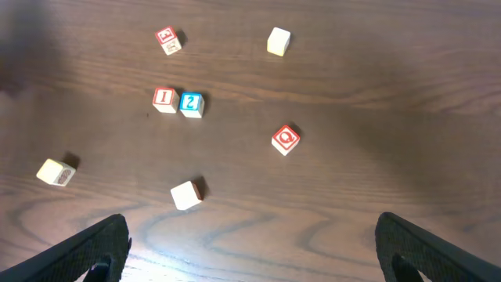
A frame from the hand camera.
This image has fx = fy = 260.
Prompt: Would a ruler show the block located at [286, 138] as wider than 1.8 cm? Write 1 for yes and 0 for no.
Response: 1

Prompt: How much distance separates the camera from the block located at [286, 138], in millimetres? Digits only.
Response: 373

